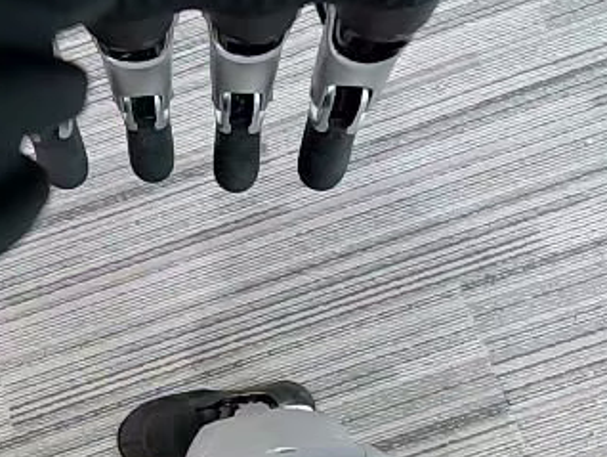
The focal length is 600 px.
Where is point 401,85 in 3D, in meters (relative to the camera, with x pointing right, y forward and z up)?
(0.088, 0.597, 0.133)

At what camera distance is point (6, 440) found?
50.5cm

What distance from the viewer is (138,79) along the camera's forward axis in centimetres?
15.4

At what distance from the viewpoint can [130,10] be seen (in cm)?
9.8

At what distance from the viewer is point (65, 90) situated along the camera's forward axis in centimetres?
7.3

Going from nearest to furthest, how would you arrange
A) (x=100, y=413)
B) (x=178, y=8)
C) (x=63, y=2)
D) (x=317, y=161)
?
1. (x=63, y=2)
2. (x=178, y=8)
3. (x=317, y=161)
4. (x=100, y=413)

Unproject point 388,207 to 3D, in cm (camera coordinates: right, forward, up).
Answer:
(7.4, 57.3, 1.8)

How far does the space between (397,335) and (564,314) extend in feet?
0.463

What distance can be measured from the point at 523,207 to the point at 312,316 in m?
0.210

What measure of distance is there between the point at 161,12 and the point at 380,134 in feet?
1.625

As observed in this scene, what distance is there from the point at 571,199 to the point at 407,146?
0.484 ft

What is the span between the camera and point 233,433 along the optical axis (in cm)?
32.9

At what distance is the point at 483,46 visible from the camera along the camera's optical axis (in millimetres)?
610

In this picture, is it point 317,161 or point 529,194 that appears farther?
point 529,194

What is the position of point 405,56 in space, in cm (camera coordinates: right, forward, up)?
(9.2, 60.3, 16.0)

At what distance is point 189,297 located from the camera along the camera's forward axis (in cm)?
54.5

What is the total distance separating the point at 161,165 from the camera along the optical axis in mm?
196

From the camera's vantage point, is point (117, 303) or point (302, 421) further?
point (117, 303)

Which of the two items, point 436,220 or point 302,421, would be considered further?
point 436,220

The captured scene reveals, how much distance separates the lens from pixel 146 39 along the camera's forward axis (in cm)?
13.5

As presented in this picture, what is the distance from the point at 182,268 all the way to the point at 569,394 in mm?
351

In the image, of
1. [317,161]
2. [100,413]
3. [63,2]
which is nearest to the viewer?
[63,2]

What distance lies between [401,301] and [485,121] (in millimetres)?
183
